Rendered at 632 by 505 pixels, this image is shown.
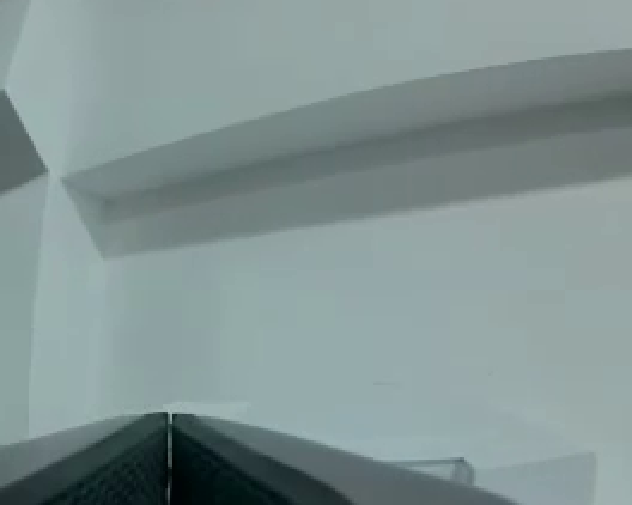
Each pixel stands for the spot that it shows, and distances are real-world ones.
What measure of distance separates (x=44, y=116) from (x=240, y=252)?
0.535m

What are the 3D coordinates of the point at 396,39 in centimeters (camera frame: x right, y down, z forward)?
(15.4, -35.2, 58.6)

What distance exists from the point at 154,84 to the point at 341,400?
0.709 metres

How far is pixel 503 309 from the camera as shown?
0.626m

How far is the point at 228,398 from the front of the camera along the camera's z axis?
643 millimetres

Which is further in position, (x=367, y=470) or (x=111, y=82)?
(x=111, y=82)

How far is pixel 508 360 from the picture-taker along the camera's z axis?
606 mm

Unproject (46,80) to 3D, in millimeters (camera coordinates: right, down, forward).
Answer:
(-584, -408, 613)

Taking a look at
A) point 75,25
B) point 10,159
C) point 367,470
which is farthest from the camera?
point 75,25

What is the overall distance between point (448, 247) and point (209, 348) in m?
0.475

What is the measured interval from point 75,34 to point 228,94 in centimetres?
56.6

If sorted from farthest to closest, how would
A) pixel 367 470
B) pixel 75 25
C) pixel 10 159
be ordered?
1. pixel 75 25
2. pixel 10 159
3. pixel 367 470

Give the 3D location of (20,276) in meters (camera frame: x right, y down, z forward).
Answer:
(-0.579, 0.055, 0.556)

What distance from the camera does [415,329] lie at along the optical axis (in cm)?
63.7

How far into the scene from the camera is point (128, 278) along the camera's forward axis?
731mm

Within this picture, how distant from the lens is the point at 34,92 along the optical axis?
577mm

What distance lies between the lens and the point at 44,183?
0.605 metres

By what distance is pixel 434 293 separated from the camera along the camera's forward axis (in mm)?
648

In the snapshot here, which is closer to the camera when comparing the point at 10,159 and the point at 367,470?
the point at 367,470

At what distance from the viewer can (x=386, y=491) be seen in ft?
0.236

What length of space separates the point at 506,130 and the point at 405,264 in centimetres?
33.0

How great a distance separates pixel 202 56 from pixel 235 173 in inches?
10.05

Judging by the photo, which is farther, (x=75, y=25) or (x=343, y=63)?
(x=75, y=25)
